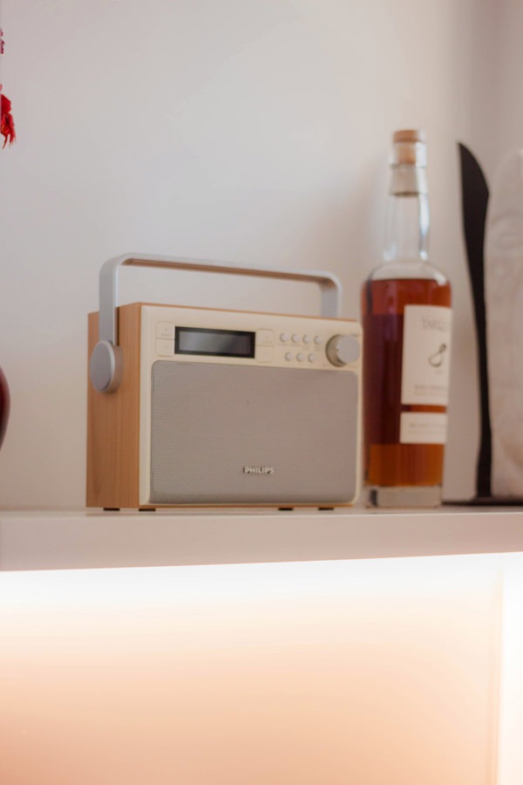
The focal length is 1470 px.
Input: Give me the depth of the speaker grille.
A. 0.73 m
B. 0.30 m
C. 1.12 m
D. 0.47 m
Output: C
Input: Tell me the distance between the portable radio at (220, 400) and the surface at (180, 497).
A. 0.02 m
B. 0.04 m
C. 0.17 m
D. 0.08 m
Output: D
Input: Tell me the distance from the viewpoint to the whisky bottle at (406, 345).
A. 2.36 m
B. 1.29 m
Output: B
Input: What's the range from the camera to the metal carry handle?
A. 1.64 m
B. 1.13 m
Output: B
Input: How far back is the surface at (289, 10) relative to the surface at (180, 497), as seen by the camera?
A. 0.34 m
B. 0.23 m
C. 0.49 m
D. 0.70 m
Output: A
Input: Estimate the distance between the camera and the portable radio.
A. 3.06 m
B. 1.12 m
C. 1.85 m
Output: B
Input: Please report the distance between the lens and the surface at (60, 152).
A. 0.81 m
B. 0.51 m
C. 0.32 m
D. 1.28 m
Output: D
